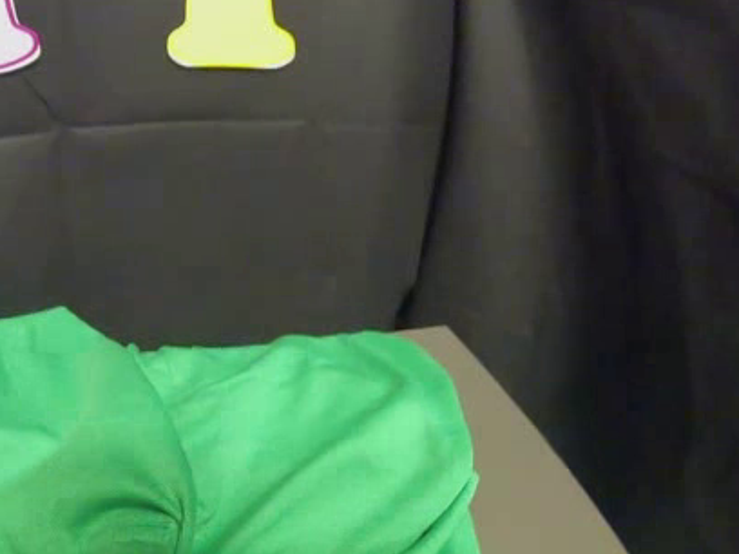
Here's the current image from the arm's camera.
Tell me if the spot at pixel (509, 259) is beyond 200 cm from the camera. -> No.
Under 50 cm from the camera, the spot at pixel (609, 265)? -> No.
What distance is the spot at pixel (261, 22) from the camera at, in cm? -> 65.4 cm.
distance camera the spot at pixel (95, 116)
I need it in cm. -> 59.7 cm.
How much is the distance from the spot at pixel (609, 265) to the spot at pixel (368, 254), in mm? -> 341 mm.
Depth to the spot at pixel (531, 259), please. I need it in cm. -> 79.5 cm.
